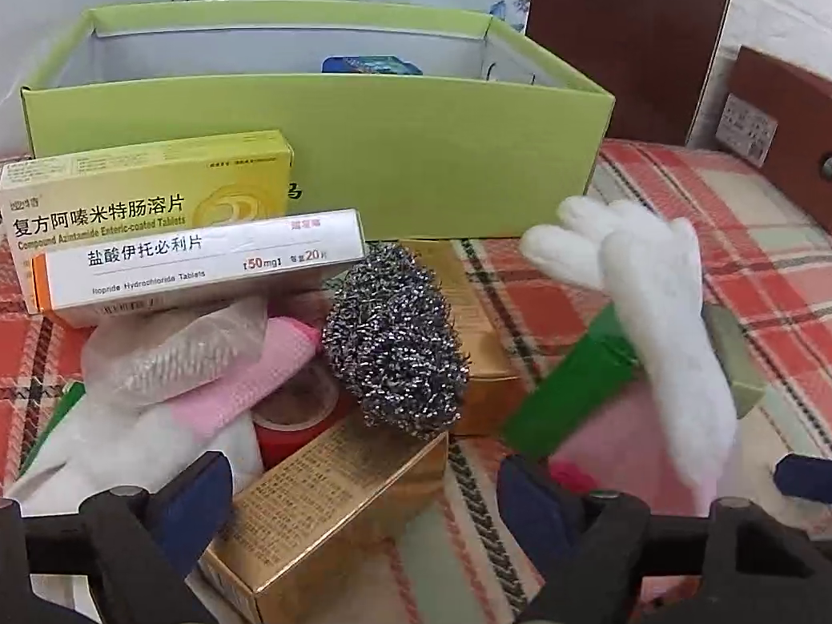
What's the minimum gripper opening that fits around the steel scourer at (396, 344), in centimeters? 4.1 centimeters.
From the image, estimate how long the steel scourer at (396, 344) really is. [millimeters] 58 millimeters.
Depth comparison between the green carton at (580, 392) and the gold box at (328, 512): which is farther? The green carton.
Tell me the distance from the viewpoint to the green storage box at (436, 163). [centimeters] 27.7 centimeters.
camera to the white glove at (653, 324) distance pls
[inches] 6.3 inches.
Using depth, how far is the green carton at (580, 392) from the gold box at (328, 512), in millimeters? 94 millimeters.
